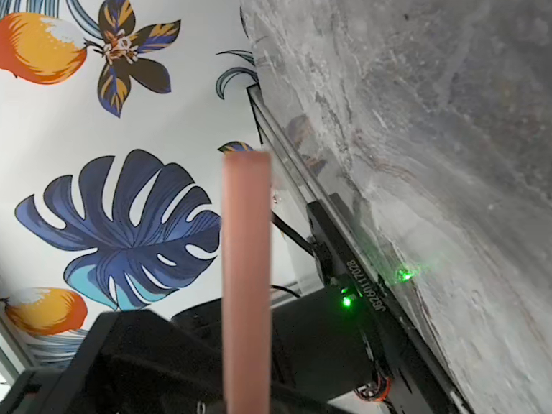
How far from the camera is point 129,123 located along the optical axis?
0.519 meters

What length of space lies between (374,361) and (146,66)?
0.354 metres

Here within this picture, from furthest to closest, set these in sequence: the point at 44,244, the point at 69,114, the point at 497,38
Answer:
1. the point at 44,244
2. the point at 69,114
3. the point at 497,38

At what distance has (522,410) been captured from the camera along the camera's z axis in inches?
7.23

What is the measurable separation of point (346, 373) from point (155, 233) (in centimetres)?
34.5

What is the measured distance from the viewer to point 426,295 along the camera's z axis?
0.775 feet

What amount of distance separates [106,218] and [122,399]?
1.408 feet

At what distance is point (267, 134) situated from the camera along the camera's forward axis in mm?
544

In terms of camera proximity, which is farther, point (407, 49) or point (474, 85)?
point (407, 49)

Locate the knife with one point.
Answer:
[246, 296]

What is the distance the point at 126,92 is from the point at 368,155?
1.115 feet

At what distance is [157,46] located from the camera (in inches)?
19.21

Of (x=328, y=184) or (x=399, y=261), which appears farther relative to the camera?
(x=328, y=184)

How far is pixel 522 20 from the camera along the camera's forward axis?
0.111 meters

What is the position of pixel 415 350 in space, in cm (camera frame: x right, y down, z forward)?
(7.5, 7.1, 27.4)

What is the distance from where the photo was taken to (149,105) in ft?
1.691

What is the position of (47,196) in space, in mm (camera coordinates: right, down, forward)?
(-258, -13, 530)

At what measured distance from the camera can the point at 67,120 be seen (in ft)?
1.628
